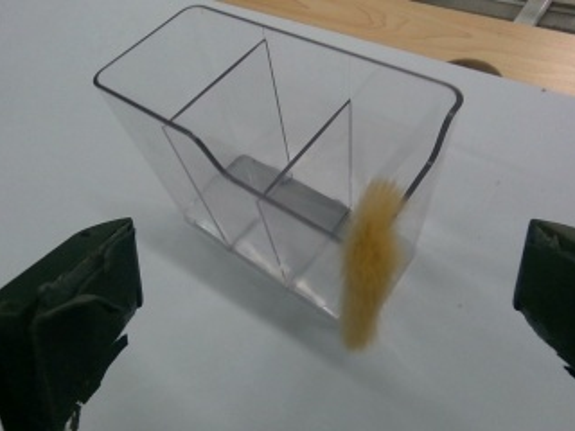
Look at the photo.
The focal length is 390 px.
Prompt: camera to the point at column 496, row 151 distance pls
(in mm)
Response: 233 mm or so.

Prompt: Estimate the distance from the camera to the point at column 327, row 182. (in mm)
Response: Roughly 208 mm.

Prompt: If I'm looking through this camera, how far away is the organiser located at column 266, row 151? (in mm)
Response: The camera is 219 mm from the organiser located at column 266, row 151.

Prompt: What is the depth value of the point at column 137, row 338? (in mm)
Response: Depth: 200 mm.

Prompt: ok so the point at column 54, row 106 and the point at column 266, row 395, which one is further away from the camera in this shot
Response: It would be the point at column 54, row 106.

